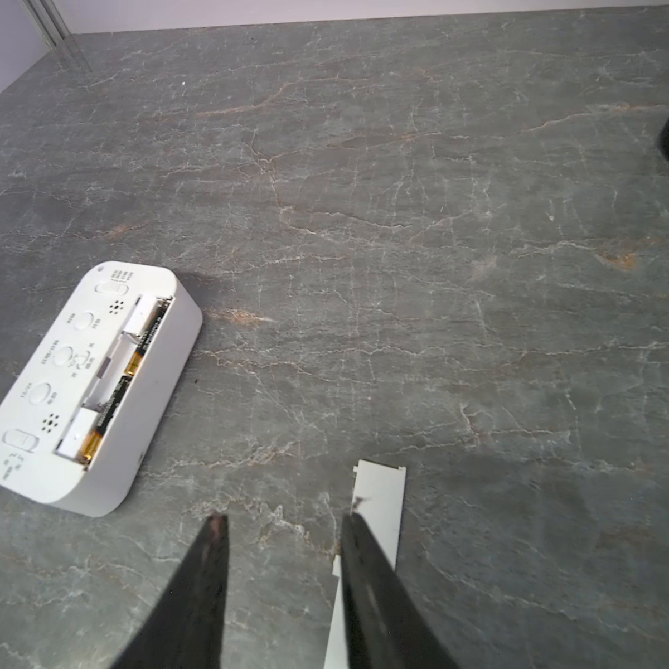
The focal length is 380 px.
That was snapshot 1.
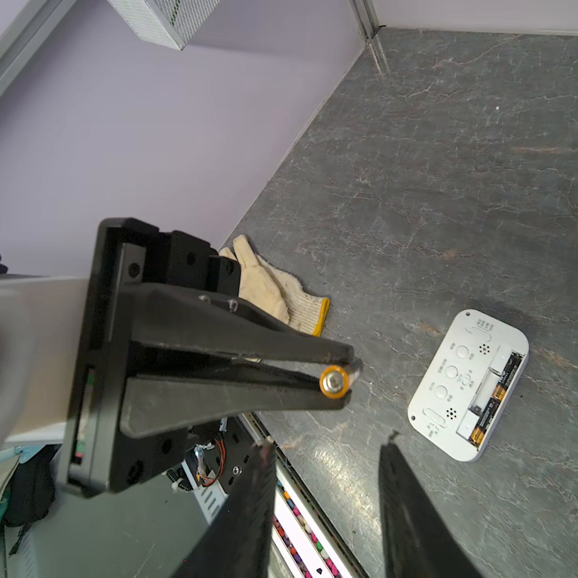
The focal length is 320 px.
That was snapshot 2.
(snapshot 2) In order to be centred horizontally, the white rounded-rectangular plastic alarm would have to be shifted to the left.
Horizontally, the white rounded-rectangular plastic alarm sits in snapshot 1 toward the left.
